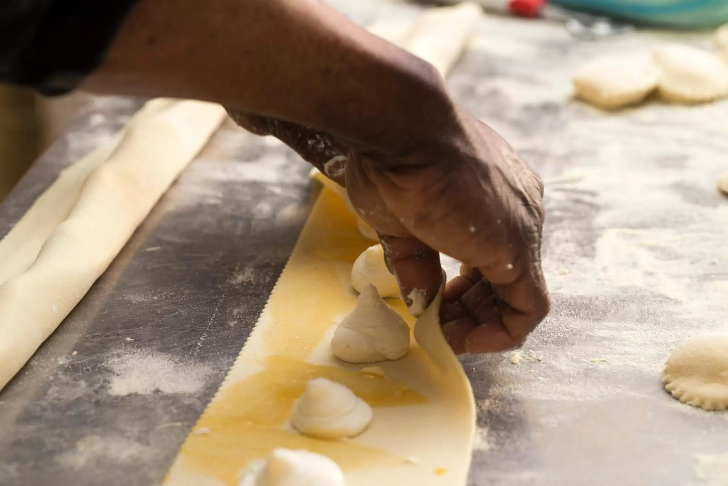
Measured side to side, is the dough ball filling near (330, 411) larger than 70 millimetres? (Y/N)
N
